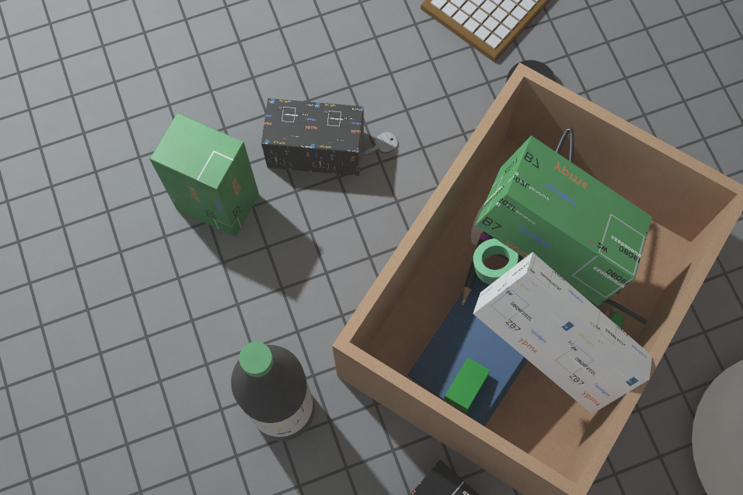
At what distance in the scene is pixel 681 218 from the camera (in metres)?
1.20

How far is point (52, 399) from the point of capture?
3.876 ft

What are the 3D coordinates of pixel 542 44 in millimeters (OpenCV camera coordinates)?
(234, -279, 1337)

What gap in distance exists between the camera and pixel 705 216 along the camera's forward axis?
1168mm

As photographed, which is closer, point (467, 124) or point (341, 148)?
point (341, 148)

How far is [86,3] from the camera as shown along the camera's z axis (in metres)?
1.36

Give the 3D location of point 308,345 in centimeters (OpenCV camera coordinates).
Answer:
(-7.8, 12.1, 120.3)

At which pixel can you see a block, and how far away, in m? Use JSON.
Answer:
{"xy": [467, 385], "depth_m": 1.097}

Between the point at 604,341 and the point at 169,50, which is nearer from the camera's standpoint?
the point at 604,341

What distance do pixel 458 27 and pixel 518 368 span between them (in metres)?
0.49

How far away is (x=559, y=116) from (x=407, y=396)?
389 millimetres

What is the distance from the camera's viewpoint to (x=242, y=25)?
4.414 feet

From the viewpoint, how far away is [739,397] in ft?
3.85

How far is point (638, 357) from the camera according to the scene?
39.64 inches

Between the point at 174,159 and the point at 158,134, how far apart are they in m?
0.21

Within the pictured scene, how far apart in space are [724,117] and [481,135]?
40.1 cm

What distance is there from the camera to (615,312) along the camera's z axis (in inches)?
45.82
